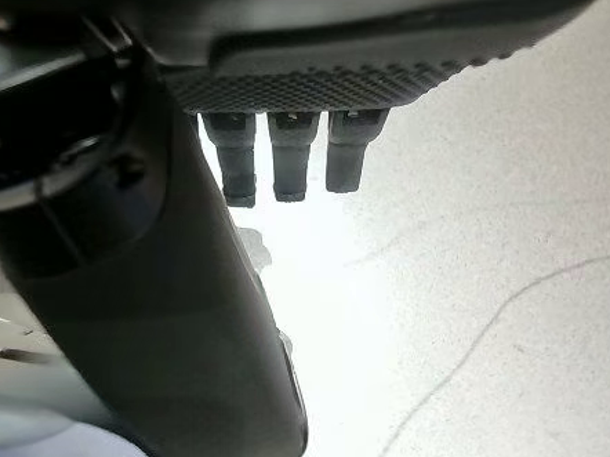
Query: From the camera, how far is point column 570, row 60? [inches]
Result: Its depth is about 25.3 in.
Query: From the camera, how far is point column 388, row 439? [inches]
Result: Its depth is about 21.6 in.
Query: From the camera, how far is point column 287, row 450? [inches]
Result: Its depth is about 3.8 in.
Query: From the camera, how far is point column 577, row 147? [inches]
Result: Its depth is about 24.7 in.
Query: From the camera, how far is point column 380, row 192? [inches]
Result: Its depth is about 23.4 in.
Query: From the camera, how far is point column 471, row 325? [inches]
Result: Its depth is about 22.8 in.
